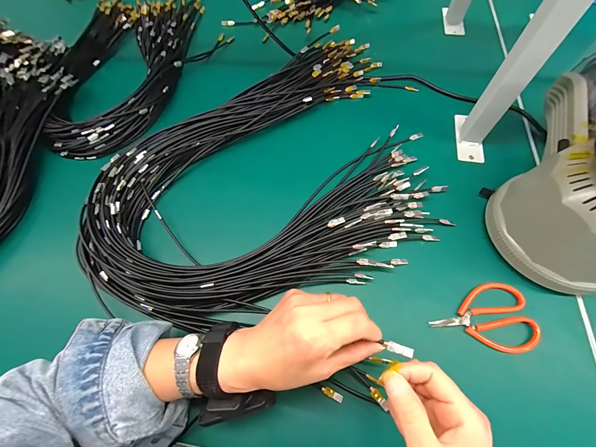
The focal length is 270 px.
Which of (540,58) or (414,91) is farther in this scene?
(414,91)

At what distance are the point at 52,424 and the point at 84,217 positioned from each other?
0.25 metres

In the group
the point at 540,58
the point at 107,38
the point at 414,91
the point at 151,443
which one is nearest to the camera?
the point at 151,443

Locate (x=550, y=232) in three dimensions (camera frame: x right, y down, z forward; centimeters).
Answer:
(31.1, 1.1, 32.6)

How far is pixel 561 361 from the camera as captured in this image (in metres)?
0.29

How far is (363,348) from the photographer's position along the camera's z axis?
21.9cm

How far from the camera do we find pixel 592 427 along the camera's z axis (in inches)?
10.55

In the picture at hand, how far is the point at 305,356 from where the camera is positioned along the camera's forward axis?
191 millimetres

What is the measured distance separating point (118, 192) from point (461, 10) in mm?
742

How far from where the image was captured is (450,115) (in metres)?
0.47

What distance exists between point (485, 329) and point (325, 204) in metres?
0.24

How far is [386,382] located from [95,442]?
0.25m

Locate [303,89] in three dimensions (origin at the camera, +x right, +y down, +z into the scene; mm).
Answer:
(11, -231, 465)

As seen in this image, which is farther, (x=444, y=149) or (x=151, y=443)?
(x=444, y=149)

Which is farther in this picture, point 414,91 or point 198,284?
point 414,91

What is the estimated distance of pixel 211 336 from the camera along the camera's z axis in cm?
24.9

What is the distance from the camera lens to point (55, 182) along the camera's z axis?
1.498 ft

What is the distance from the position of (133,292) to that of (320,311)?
0.26m

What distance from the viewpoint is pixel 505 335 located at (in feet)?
1.00

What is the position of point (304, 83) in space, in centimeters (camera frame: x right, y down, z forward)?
(1.2, -24.5, 47.0)

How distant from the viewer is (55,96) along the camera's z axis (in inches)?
20.06

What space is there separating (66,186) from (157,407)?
42.2 centimetres

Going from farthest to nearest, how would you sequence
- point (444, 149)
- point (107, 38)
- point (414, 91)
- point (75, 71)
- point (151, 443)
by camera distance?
point (107, 38), point (75, 71), point (414, 91), point (444, 149), point (151, 443)
